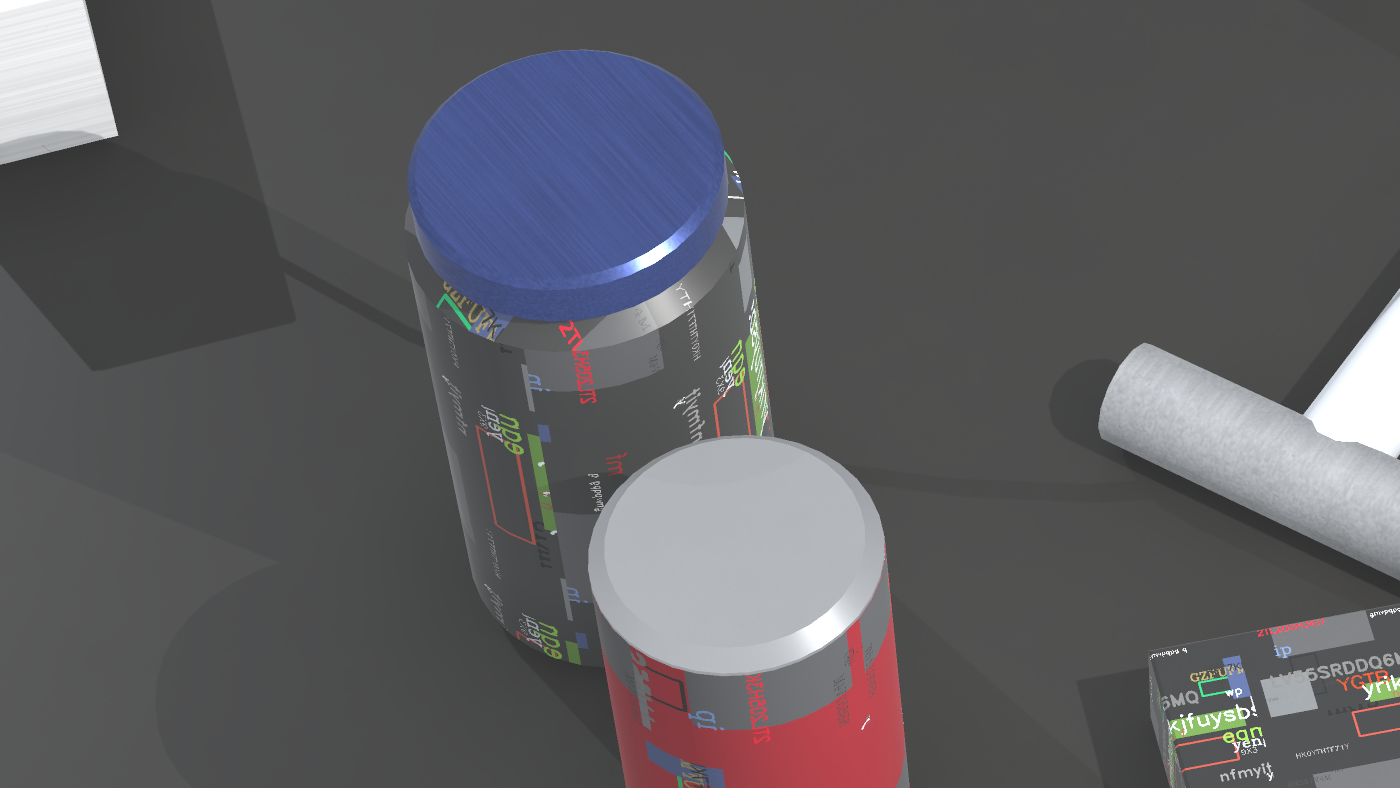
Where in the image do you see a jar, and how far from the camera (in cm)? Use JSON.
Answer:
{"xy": [575, 311], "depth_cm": 116.1}

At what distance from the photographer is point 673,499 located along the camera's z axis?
114.7 cm

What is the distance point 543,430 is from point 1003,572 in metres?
0.15

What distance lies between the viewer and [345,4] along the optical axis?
4.656ft

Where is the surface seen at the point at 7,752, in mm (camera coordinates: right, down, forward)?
(-171, 88, 1270)

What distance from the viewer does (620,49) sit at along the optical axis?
4.592ft

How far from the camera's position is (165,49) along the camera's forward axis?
4.641 feet

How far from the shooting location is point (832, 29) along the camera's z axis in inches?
55.01

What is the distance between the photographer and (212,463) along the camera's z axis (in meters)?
1.32

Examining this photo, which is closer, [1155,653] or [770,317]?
[1155,653]

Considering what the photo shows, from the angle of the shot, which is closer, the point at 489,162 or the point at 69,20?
the point at 489,162

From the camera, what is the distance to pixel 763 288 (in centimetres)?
134.2

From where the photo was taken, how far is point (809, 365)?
1325 millimetres

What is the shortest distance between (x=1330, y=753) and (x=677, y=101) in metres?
0.21

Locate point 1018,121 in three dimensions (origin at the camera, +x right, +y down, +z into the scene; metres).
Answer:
(0.085, -0.073, 1.371)

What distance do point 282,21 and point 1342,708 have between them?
1.251ft

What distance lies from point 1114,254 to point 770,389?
98mm
